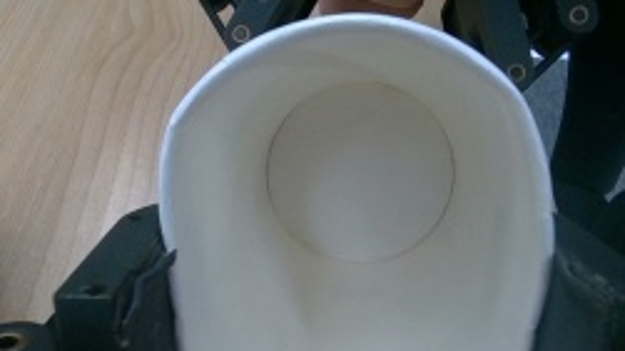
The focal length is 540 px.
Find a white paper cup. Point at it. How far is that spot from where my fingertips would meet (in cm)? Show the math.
Where the fingertips would meet: at (354, 258), depth: about 11.2 cm
White paper cup: at (354, 195), depth: about 13.3 cm
Ahead = object depth - fingertip depth = 13.3 - 11.2 = 2.1 cm
Right of the fingertips: about 0.2 cm
Down from the fingertips: about -1.5 cm
Straight-line distance = sqrt(ahead^2 + right^2 + down^2) = sqrt(2.1^2 + 0.2^2 + (-1.5)^2) = 2.6 cm
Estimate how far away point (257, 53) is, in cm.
8.2
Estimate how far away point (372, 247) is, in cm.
13.9
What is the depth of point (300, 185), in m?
0.133
